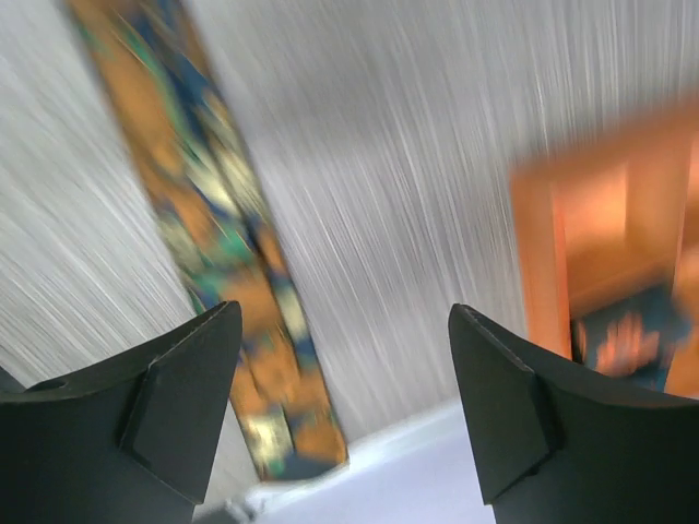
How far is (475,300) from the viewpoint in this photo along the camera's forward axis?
0.33 m

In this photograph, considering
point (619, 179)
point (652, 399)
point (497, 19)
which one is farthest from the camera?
point (619, 179)

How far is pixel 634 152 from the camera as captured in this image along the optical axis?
0.26m

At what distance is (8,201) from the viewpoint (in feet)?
0.73

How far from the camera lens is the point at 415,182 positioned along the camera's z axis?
0.891 ft

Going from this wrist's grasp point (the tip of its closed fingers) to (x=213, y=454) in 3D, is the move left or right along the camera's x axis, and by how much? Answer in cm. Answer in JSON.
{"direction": "left", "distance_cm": 3.7}

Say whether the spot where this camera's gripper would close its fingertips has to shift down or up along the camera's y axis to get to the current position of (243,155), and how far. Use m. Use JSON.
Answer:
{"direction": "up", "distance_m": 0.078}

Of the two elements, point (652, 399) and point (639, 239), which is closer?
point (652, 399)

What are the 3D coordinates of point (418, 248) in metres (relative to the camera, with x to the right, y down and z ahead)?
(0.047, -0.009, 0.295)

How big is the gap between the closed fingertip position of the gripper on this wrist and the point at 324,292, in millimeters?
146

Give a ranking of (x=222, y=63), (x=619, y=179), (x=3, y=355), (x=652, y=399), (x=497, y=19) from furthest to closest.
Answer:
(x=619, y=179)
(x=3, y=355)
(x=497, y=19)
(x=222, y=63)
(x=652, y=399)

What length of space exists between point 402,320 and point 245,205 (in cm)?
14.5

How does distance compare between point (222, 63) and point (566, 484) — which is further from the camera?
point (222, 63)

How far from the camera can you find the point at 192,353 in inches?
4.16

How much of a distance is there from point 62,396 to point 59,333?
0.25 m

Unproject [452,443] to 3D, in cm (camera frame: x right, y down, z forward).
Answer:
(10.9, 19.6, 45.7)

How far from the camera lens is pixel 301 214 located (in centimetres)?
26.4

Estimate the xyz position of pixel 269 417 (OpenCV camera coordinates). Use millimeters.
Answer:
(-64, 121, 331)

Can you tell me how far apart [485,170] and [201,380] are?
229mm

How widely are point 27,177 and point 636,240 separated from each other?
0.38 meters

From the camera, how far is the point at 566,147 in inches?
11.13

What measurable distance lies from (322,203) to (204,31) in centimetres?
11.0

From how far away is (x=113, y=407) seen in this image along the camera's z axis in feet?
0.23

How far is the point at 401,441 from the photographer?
0.40 meters

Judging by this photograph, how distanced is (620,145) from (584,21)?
76mm

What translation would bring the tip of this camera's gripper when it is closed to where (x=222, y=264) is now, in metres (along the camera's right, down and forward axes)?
(-0.077, -0.016, 0.115)

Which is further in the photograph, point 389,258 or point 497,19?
point 389,258
